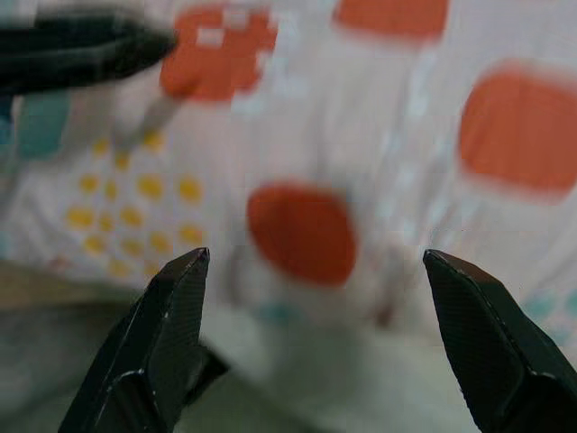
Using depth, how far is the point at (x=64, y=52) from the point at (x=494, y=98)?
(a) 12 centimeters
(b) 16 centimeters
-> b
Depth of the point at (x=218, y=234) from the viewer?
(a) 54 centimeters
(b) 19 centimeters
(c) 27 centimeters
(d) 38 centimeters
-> b
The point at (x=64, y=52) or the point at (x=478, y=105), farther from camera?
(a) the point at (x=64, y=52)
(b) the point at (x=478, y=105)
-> b
